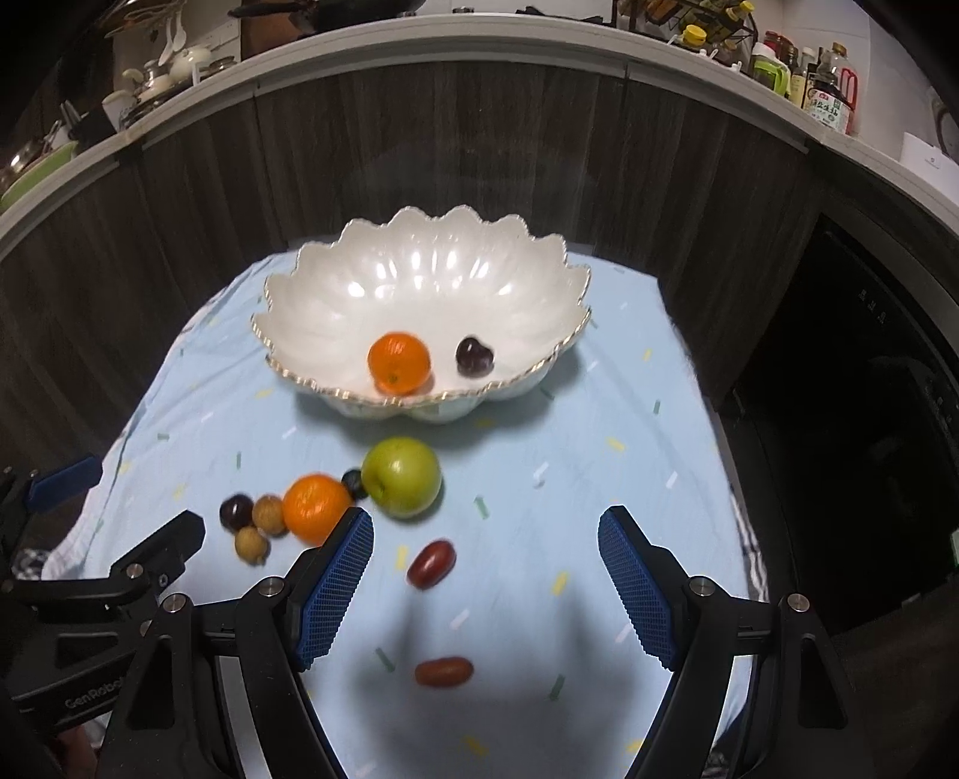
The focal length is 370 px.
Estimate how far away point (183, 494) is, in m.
0.215
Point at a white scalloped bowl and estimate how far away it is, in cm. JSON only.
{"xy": [419, 269], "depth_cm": 38.0}
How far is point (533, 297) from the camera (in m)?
0.341
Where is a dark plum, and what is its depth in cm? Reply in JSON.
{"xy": [474, 358], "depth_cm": 28.4}
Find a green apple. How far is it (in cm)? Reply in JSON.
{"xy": [401, 476], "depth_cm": 20.2}
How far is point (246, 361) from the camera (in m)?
0.302
